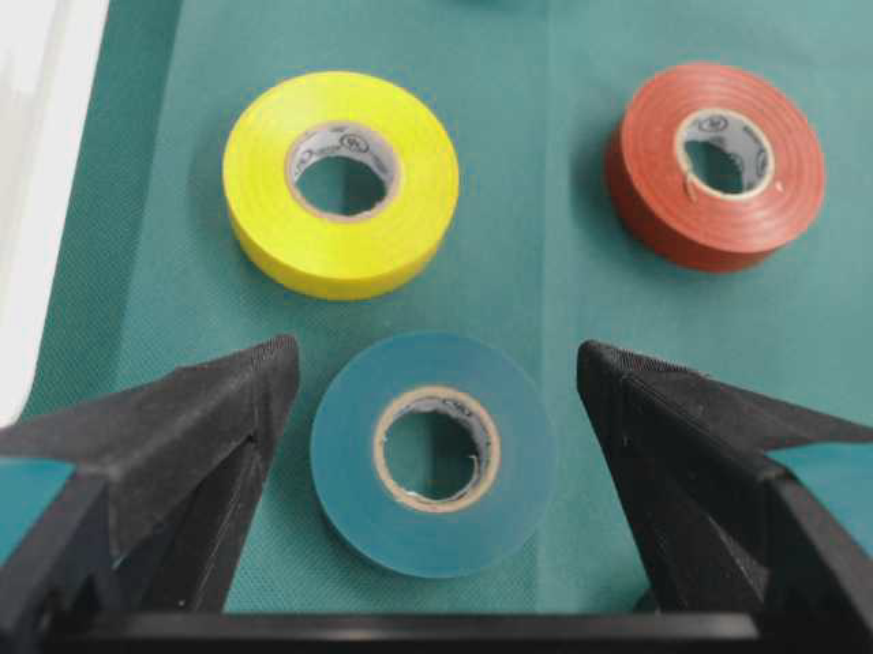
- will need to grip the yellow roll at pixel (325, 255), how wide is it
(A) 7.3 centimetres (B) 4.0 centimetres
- A
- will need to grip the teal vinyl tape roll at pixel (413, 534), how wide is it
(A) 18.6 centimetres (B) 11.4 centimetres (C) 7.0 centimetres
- C
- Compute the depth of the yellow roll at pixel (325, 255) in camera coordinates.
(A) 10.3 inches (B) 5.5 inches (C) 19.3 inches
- A
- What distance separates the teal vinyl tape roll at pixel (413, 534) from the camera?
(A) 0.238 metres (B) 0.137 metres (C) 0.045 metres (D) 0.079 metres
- A
